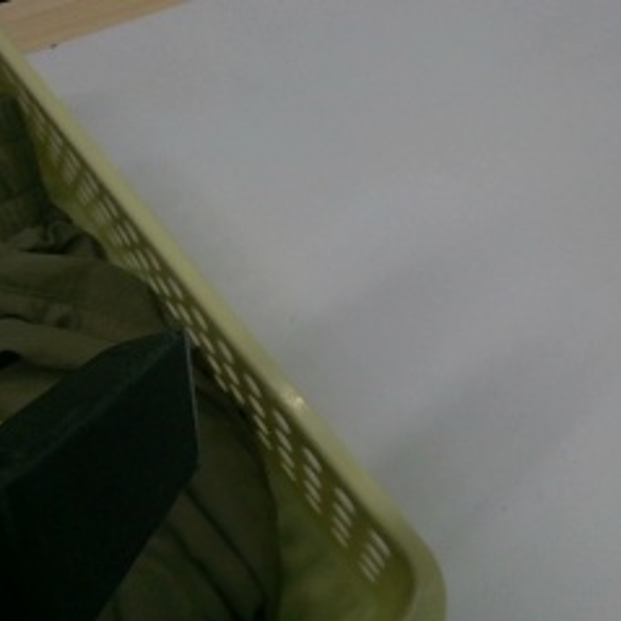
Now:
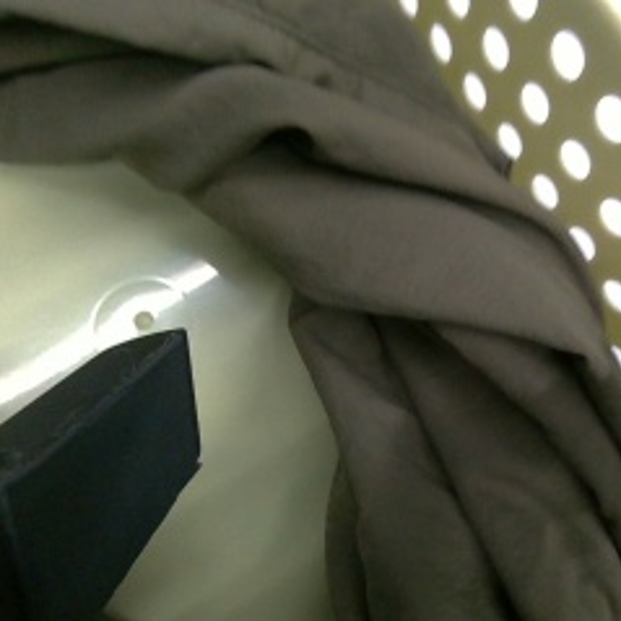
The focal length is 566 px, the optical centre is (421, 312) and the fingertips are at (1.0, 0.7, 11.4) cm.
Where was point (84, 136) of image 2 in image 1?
out of view
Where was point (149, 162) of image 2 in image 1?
out of view
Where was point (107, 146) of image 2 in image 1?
out of view
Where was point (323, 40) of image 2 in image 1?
[66, 295]
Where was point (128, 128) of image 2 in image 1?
out of view
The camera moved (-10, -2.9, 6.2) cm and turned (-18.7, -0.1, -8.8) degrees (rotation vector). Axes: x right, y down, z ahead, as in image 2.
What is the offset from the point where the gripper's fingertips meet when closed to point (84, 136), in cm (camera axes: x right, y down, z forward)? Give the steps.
In image 1: out of view, so can't triangulate
Estimated depth ≈ 12.6 cm
Right of the camera = (x − centre x) × depth / focal length = (84 − 421) × 12.6 / 566 = -7.5 cm
Down from the camera = (y − centre y) × depth / focal length = (136 − 312) × 12.6 / 566 = -3.9 cm
From the fingertips = (right, down, depth) − fingertips = (-7.5, -3.9, 12.6) − (1.0, 0.7, 11.4) = (-8.5, -4.6, 1.2) cm
Would the fingertips close on that exact spot? no
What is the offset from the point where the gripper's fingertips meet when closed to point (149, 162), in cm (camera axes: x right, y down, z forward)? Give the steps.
In image 1: out of view, so can't triangulate
Estimated depth ≈ 12.4 cm
Right of the camera = (x − centre x) × depth / focal length = (149 − 421) × 12.4 / 566 = -6.0 cm
Down from the camera = (y − centre y) × depth / focal length = (162 − 312) × 12.4 / 566 = -3.3 cm
From the fingertips = (right, down, depth) − fingertips = (-6.0, -3.3, 12.4) − (1.0, 0.7, 11.4) = (-7.0, -4.0, 1.0) cm
Would the fingertips close on that exact spot? no
